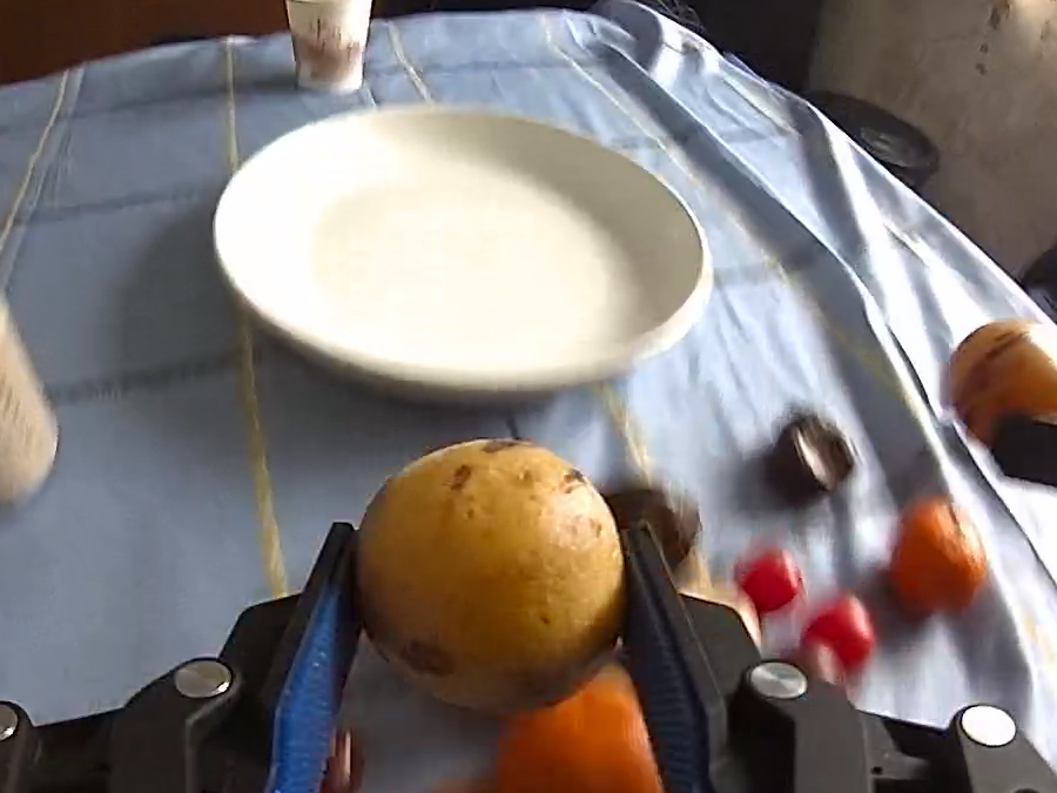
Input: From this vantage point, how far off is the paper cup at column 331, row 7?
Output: It's about 492 mm away.
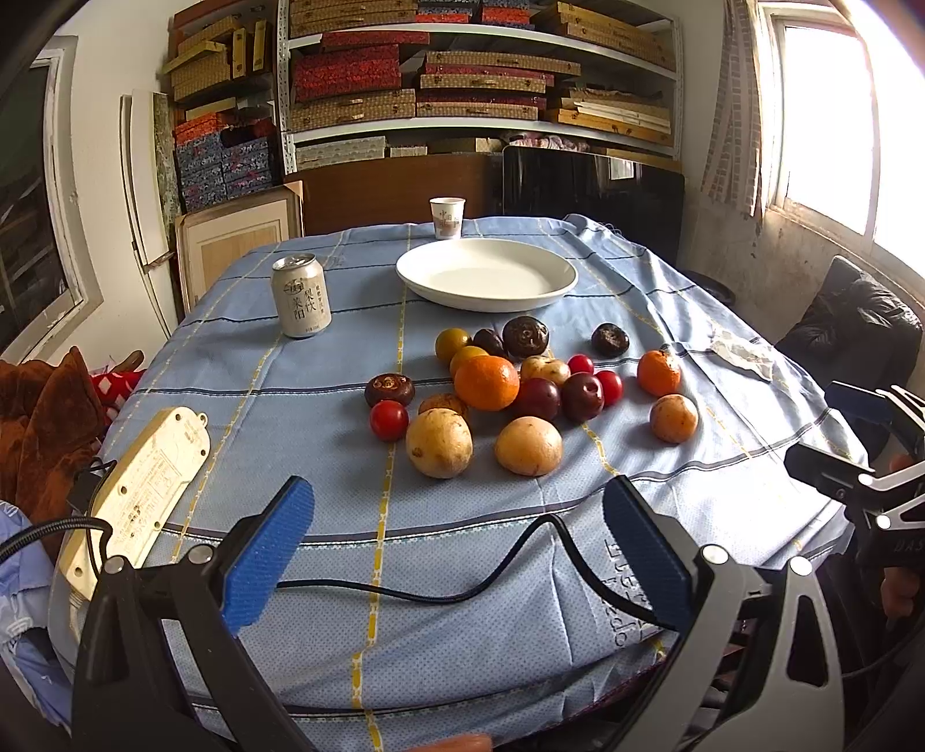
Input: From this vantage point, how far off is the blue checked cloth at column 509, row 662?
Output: It's about 122 mm away.
